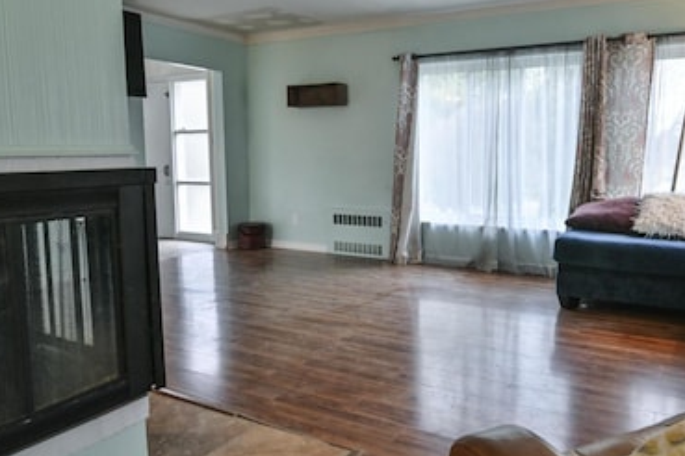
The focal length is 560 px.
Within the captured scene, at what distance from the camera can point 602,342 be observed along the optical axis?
10.1ft

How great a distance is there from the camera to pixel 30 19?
5.25ft

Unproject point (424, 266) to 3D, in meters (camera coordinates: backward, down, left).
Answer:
(-5.36, 0.36, -0.81)

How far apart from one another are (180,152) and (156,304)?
5718mm

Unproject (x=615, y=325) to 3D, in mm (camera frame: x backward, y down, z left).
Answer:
(-3381, 622, -1742)

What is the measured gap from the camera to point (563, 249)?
371 centimetres

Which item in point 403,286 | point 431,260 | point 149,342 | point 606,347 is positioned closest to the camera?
point 149,342

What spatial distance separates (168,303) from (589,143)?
3499mm

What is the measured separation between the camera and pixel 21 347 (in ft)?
5.44

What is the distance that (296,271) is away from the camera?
5244 mm

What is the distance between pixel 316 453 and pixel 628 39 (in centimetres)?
389

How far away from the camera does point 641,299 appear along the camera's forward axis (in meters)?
3.48

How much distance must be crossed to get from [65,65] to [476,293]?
3301mm

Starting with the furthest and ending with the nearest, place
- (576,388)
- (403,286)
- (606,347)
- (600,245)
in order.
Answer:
(403,286)
(600,245)
(606,347)
(576,388)

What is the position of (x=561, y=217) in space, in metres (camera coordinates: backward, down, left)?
(-4.68, -0.09, -1.92)

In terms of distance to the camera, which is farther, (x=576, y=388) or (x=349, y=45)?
(x=349, y=45)

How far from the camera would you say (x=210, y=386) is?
2.76 metres

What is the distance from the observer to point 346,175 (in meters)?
5.98

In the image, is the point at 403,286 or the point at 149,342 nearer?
the point at 149,342

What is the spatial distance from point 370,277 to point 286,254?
1.43 m

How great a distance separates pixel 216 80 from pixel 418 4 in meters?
2.46

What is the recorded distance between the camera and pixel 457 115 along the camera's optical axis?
5129 millimetres

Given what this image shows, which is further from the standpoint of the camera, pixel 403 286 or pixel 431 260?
pixel 431 260
